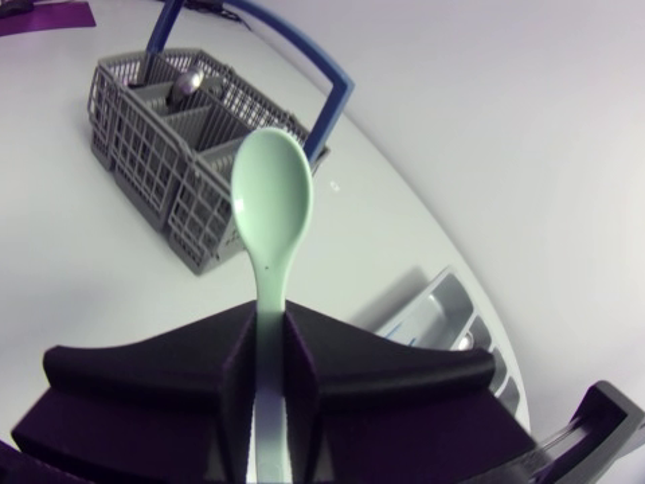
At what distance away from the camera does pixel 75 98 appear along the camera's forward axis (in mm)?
291

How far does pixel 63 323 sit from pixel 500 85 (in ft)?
2.56

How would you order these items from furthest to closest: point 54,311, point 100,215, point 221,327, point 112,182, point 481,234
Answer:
point 481,234, point 112,182, point 100,215, point 54,311, point 221,327

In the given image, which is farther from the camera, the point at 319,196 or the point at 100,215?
the point at 319,196

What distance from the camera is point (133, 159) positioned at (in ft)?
0.78

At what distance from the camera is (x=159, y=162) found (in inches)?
8.67

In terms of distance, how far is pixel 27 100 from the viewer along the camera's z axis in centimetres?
23.6

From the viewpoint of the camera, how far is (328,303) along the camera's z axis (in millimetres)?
355

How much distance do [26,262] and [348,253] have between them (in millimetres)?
386

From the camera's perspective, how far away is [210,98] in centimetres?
26.5

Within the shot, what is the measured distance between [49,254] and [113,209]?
86 mm

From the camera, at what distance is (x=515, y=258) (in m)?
0.59

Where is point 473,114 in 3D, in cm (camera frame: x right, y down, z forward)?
(33.8, -26.4, 56.5)

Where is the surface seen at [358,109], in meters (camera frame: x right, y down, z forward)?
(0.100, -0.337, 0.733)

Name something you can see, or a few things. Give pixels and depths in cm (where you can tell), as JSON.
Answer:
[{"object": "basket", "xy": [179, 160], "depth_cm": 20.5}, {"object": "organizer", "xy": [434, 316], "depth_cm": 45.9}, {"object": "spoon", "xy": [269, 188]}]

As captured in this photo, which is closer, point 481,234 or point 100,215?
point 100,215

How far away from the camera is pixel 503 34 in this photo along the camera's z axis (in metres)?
0.45

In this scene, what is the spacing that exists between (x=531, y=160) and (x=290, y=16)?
0.77 meters
